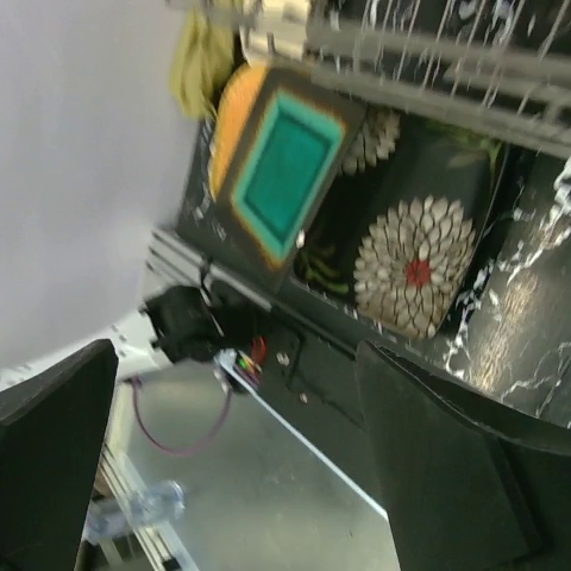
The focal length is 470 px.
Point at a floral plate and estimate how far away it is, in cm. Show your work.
Location: (412, 268)
Endpoints: (361, 313), (444, 125)
Apparent size = sqrt((444 - 361)^2 + (313 - 125)^2) = 206 px
Physical size: about 19.0 cm
Depth = focal length * physical size / apparent size = 470 * 19.0 / 206 = 43.3 cm
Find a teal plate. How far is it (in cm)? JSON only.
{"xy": [287, 161], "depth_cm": 53.5}
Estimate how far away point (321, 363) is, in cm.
53.7
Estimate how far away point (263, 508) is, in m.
0.62
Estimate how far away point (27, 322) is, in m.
0.79
